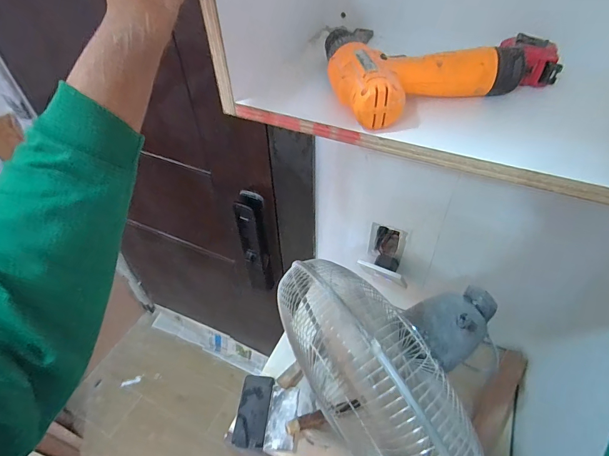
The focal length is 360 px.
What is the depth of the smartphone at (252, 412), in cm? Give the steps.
Opposite edges: (259, 375), (246, 449)
True size parallel to the image plane ~ 17.8 cm
Apparent size = sqrt((259 - 246)**2 + (449 - 375)**2) = 75 px
Distance from the camera = focal length * true size / apparent size = 360 * 17.8 / 75 = 85.4 cm
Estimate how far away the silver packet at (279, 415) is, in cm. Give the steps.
Opposite edges: (287, 388), (277, 455)
True size parallel to the image plane ~ 15.6 cm
Apparent size = sqrt((287 - 277)**2 + (455 - 388)**2) = 68 px
Distance from the camera = focal length * true size / apparent size = 360 * 15.6 / 68 = 82.6 cm
